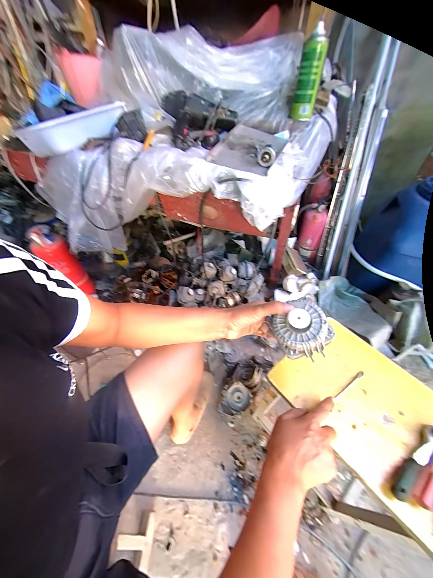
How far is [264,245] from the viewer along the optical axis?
117.7 cm

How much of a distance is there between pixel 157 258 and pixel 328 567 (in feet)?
4.377

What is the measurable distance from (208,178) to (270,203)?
0.167 metres

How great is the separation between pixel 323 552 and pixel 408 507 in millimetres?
454

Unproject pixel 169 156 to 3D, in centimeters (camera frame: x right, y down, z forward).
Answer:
(-12.1, -34.1, 53.4)

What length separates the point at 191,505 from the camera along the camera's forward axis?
612mm

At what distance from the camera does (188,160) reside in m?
0.526

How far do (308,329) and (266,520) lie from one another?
23.3 cm

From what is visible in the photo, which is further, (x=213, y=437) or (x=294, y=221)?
(x=294, y=221)

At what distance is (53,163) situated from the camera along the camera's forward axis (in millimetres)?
647

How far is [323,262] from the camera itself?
1134mm

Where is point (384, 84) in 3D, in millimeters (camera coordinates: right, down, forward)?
(590, -717, 730)

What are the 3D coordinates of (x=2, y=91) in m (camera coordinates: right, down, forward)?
(-0.907, -0.838, 0.881)

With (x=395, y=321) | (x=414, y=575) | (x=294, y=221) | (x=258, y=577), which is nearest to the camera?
(x=258, y=577)

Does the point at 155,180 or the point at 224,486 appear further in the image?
the point at 224,486

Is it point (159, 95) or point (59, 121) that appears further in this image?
point (159, 95)

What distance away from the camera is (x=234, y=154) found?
566 mm

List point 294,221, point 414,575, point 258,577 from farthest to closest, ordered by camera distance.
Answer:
point 294,221 > point 414,575 > point 258,577

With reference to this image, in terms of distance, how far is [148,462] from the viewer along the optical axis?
1.331ft

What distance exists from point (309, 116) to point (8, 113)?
1.298 m

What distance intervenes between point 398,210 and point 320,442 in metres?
0.937

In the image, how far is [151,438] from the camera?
0.415 m

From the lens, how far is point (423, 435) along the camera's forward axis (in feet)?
1.180
